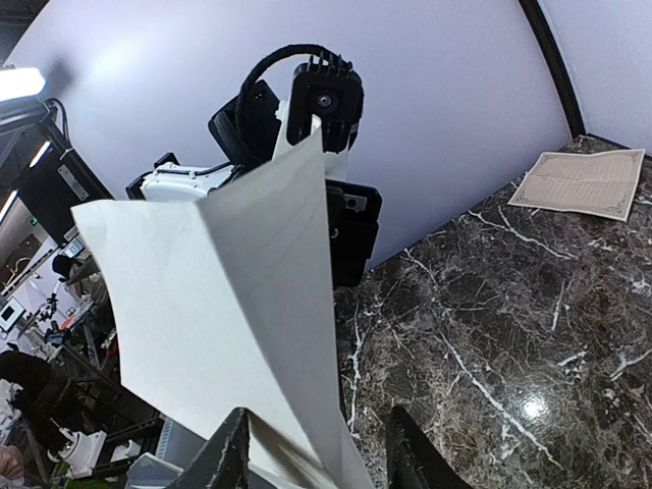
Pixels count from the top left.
Question: Could you estimate how far the spot at (413, 100) is from the camera? [inches]
Answer: 25.0

Question: Which is at a greater distance from the camera, the spot at (505, 154) or the spot at (487, 237)?
Answer: spot at (505, 154)

Question: Depth to the spot at (249, 163), please. [inches]
Answer: 11.6

Question: Depth check: which is nearer the camera, the spot at (585, 458) or the spot at (33, 211)?
Answer: spot at (585, 458)

Question: What's the depth to the spot at (555, 226)? [inches]
Answer: 19.6

Question: I need the actual distance from the spot at (487, 237) to the spot at (33, 211), not the on-screen one. [inches]
Answer: 40.5

